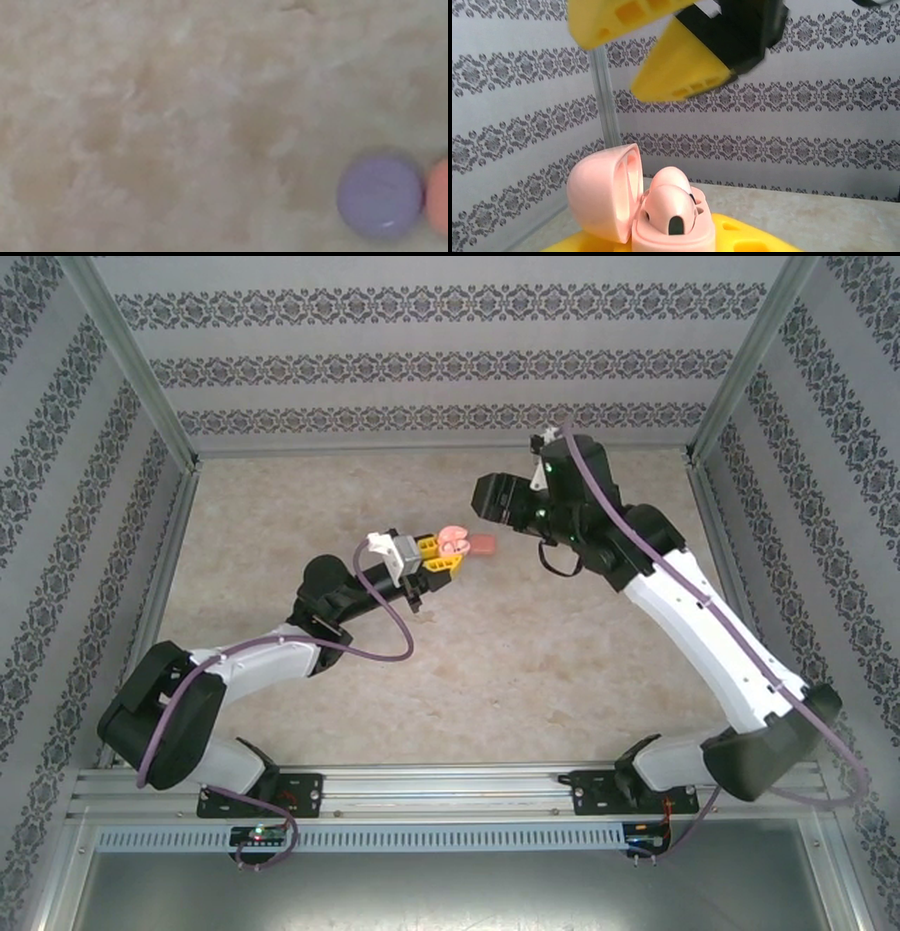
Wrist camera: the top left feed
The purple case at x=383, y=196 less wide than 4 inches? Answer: Yes
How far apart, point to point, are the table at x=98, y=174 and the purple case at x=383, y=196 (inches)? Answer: The vector from the table at x=98, y=174 to the purple case at x=383, y=196 has a length of 8.9 inches.
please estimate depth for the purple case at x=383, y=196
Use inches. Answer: From the viewpoint of this photo, the purple case at x=383, y=196 is 16.1 inches away.
